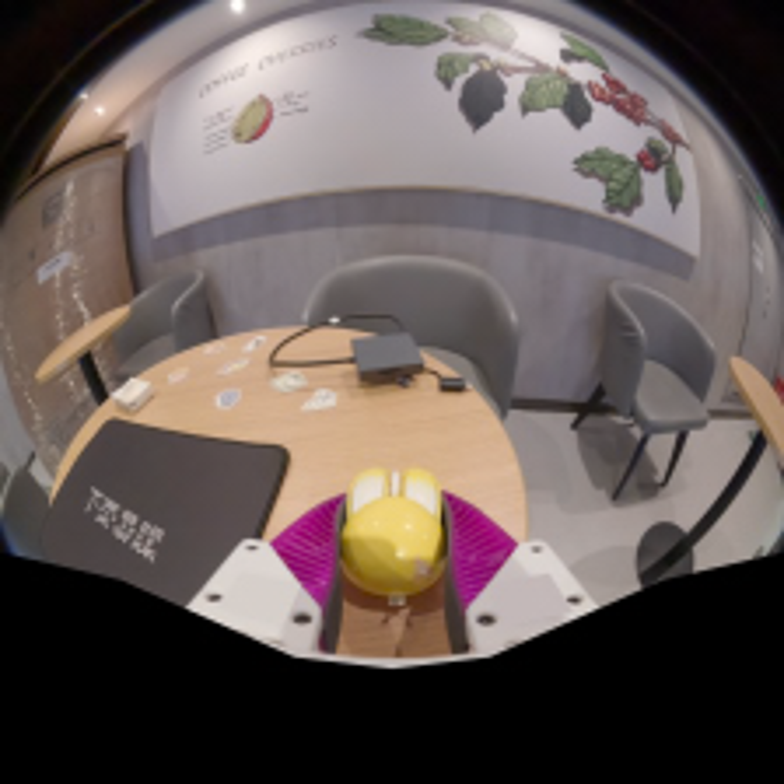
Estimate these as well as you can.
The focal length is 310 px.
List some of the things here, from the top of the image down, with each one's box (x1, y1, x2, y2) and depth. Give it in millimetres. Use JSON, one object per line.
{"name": "gray chair", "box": [304, 256, 518, 416], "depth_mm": 1028}
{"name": "gray chair", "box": [112, 270, 217, 382], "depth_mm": 1431}
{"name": "black hub with cable", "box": [270, 315, 466, 392], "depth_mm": 323}
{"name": "sticker", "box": [270, 371, 308, 392], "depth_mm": 347}
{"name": "sticker", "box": [214, 388, 242, 410], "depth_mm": 315}
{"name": "sticker", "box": [301, 388, 336, 410], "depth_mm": 314}

